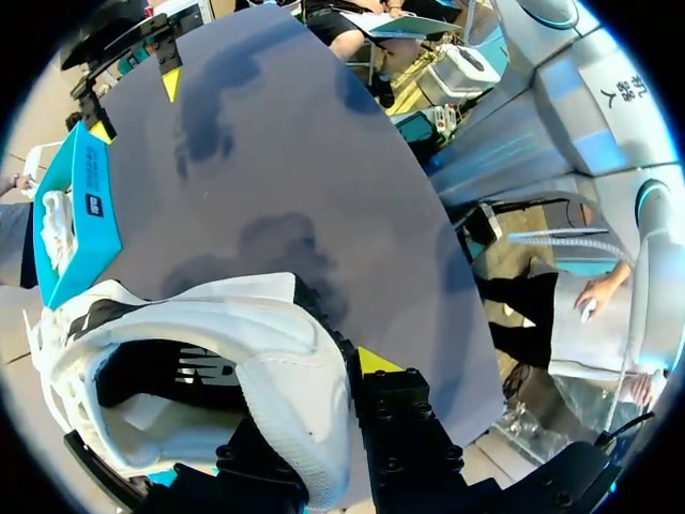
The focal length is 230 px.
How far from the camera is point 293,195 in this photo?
383mm

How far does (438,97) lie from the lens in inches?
45.99

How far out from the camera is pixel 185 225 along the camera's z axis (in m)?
0.349

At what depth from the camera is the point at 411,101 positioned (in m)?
1.259

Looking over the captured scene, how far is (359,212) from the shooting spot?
402 mm

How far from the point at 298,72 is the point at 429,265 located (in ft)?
1.706

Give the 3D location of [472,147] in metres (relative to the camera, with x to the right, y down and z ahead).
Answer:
(0.400, -0.349, 0.539)

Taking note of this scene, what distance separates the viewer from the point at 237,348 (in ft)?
0.239

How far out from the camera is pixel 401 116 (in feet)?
3.040

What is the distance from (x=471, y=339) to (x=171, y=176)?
2.466ft

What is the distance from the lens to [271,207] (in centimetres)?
37.6

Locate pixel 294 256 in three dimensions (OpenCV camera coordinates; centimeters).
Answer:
(-7.9, -0.9, 38.4)

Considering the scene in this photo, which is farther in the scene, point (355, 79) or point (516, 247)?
point (516, 247)

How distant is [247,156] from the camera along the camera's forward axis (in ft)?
1.202

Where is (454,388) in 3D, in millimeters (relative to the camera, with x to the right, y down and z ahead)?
(282, 314, 448)

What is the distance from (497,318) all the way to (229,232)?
1.734 meters

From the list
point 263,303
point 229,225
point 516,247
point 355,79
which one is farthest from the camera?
point 516,247

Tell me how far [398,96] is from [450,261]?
1424 millimetres

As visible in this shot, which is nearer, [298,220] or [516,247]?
[298,220]

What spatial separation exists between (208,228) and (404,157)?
1.322 feet

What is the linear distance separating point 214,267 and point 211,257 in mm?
18

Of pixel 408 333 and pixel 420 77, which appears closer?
pixel 408 333

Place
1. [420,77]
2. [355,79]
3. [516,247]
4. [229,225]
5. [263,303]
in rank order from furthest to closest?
[516,247] > [420,77] > [355,79] > [229,225] > [263,303]
